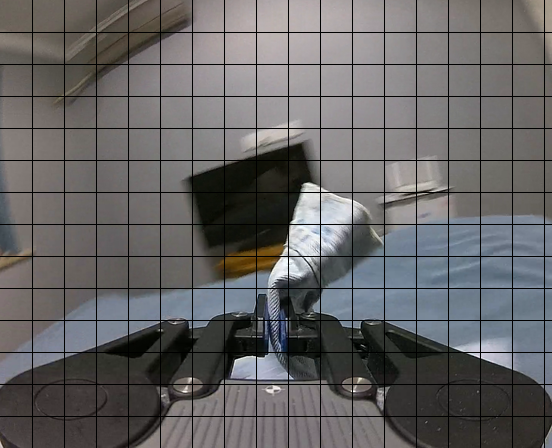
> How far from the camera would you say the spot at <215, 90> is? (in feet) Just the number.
5.7
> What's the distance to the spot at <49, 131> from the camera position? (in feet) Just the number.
5.6
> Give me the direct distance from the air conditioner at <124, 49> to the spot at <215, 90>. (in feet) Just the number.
3.0
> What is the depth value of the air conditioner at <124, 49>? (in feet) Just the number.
5.6
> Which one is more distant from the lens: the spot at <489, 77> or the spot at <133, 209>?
spot at <133, 209>
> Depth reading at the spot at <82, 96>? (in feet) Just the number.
6.3
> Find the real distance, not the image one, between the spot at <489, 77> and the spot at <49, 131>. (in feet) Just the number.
10.8
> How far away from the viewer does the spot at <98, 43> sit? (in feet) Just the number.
5.6
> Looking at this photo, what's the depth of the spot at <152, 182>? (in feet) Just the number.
6.3
